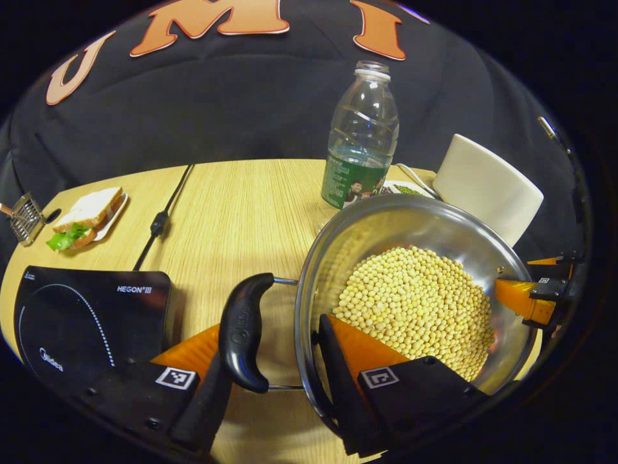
How far would I have to move to get from the point at 250,216 to the point at 277,232 in a straight line? (in inches)
Measured in 3D, the distance from the point at 250,216 to the point at 277,232 is 1.9 inches.
What's the distance to the point at 250,216 from the camera position? (in inches)
Relative to the camera, the point at 250,216 sits at a depth of 10.0 inches.
Compute the depth of the point at 294,200 in camera coordinates. (in inches)
Seen from the camera, the point at 294,200 lies at a depth of 11.5 inches.
For this image, determine the depth of the point at 277,232. (in inches)
The range from the camera to the point at 277,232 is 9.4 inches.
So which is further, the point at 430,252 or the point at 196,370?
Comparing the point at 430,252 with the point at 196,370, the object at greater depth is the point at 430,252.
The point at 204,191 is how far from the camera? (in inches)
The distance between the lens and the point at 204,191 is 11.2 inches.
